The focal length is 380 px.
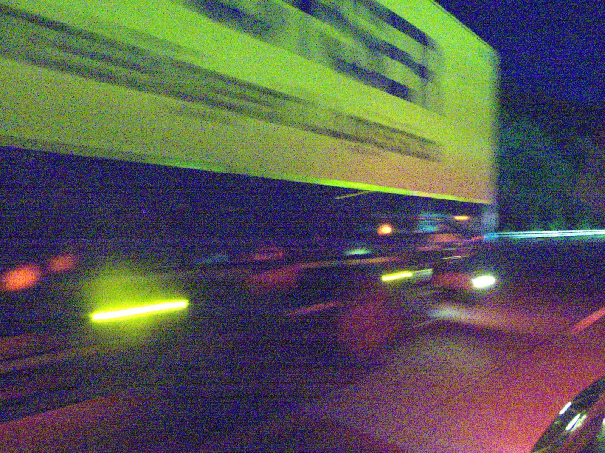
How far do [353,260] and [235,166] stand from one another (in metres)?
2.36

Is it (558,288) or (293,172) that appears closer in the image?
(293,172)

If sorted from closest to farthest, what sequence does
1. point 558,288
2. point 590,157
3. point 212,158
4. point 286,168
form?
point 212,158, point 286,168, point 558,288, point 590,157

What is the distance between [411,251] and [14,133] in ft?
13.1

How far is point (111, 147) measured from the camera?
6.18ft

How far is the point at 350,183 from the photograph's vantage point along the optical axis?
10.7ft

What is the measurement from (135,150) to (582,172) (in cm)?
8165

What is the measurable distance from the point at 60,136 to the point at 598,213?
72.6m

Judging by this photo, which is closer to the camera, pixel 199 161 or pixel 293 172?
pixel 199 161

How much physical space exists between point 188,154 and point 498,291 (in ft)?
27.1

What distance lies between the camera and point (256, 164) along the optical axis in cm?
250

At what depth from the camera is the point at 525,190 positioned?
47.0 meters

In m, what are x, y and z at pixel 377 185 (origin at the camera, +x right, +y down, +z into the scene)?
(0.68, -0.37, 3.52)

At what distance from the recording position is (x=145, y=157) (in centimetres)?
202

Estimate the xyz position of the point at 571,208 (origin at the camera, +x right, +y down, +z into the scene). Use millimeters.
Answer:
(36247, -2303, 53756)

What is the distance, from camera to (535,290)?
8.92 meters

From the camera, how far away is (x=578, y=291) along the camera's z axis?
29.3ft

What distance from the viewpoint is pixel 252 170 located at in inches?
98.7

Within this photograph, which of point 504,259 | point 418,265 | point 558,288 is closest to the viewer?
point 418,265

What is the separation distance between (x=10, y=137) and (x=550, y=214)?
57.6m

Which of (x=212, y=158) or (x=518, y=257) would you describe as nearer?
(x=212, y=158)

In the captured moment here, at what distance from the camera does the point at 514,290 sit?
880 cm

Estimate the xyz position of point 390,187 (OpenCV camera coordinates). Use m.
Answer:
(0.83, -0.36, 3.66)
